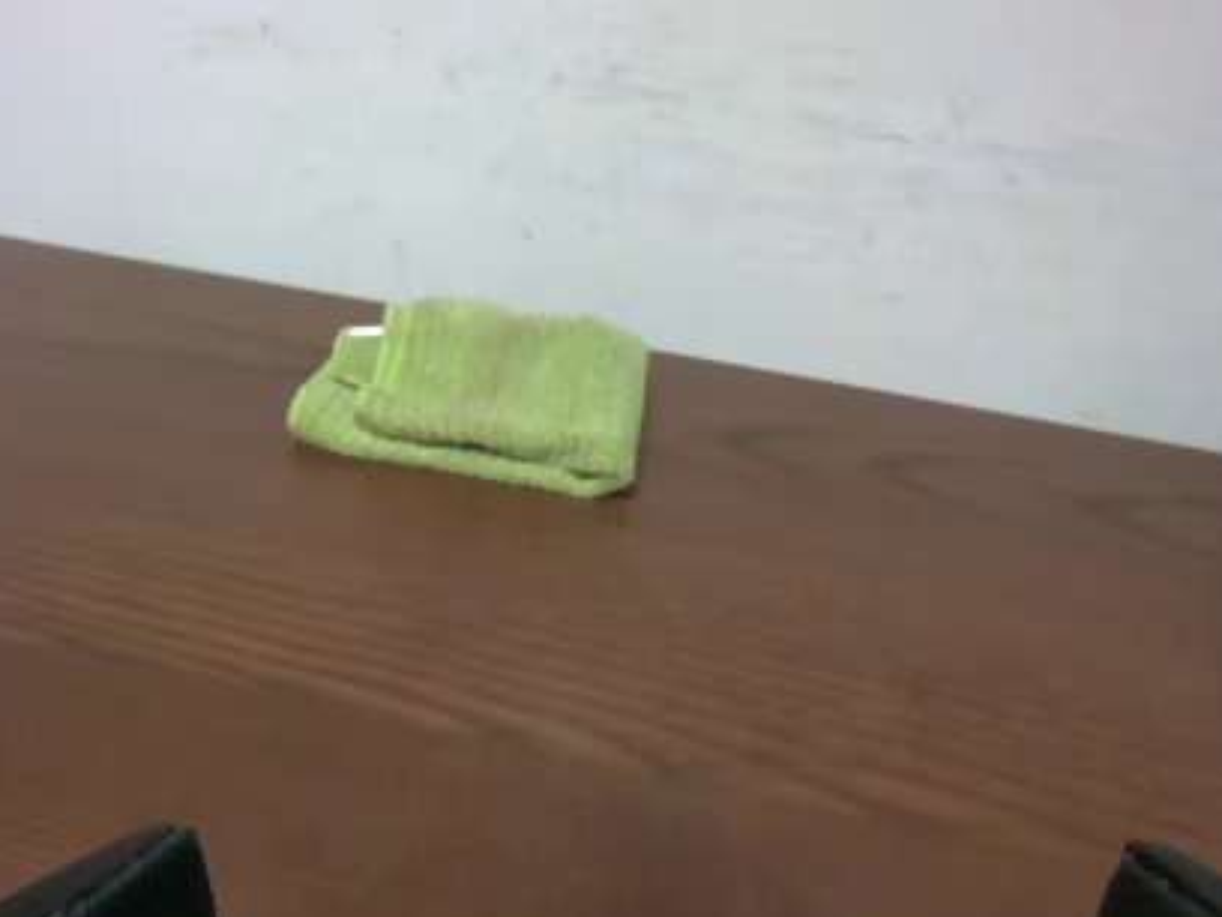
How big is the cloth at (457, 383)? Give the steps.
Real size: about 16.0 cm
Opposite edges: (326, 360), (639, 416)
Size in the image = sqrt((639 - 326)^2 + (416 - 360)^2) = 318 px
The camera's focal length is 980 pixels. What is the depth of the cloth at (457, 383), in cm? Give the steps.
Depth = focal length * real size / size in the image = 980 * 16.0 / 318 = 49.3 cm
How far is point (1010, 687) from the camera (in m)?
0.385
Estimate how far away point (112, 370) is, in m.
0.519
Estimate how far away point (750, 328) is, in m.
0.623
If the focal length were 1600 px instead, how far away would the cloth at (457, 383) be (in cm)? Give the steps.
Depth = focal length * real size / size in the image = 1600 * 16.0 / 318 = 80.5 cm
